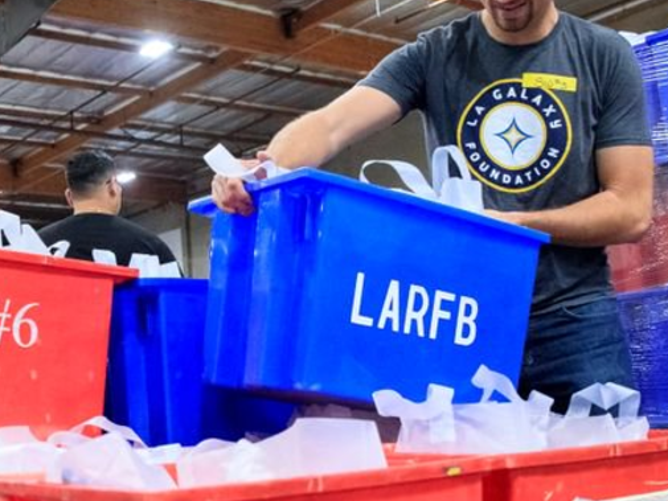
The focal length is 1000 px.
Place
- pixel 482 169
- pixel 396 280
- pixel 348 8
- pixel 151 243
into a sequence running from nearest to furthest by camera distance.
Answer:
pixel 396 280 < pixel 482 169 < pixel 151 243 < pixel 348 8

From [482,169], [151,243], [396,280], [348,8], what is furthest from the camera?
[348,8]

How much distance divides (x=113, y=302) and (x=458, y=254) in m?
0.66

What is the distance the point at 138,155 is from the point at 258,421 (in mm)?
12589

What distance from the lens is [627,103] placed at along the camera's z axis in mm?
2028

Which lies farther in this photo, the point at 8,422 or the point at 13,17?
the point at 13,17

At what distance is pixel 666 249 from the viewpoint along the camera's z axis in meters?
3.56

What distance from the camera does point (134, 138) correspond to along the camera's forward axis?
1316 cm

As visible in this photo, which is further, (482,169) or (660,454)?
(482,169)

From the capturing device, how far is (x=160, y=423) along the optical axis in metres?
1.80

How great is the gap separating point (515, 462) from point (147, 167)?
46.4ft

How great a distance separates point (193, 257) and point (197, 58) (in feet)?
20.1

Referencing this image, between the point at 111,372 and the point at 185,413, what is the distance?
7.3 inches

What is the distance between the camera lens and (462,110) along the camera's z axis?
205cm

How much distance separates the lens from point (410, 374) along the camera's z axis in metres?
1.60

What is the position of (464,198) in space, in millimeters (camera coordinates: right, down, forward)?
(200, -80, 1642)

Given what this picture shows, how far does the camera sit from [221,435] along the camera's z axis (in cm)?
185

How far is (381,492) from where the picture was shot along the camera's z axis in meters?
1.04

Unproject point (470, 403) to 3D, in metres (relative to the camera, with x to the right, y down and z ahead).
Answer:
(0.19, 0.23, 1.51)

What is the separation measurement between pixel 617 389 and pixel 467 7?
8211 millimetres

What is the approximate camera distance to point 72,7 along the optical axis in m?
7.70

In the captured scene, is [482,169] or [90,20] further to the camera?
[90,20]

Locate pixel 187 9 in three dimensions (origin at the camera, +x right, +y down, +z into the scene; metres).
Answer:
(-1.24, -2.03, 8.43)
